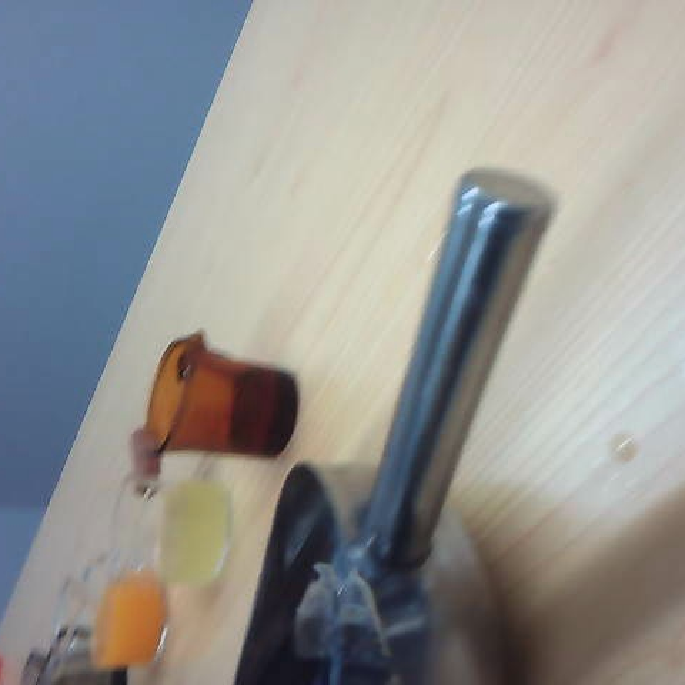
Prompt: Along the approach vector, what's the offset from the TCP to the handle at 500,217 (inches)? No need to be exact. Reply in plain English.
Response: In the pointing direction, the distance still to close between the jaws and the handle at 500,217 is 2 in.

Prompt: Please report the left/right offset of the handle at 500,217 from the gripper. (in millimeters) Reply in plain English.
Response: To be in line with the handle at 500,217, the fingertips should slide 25 mm to the right.

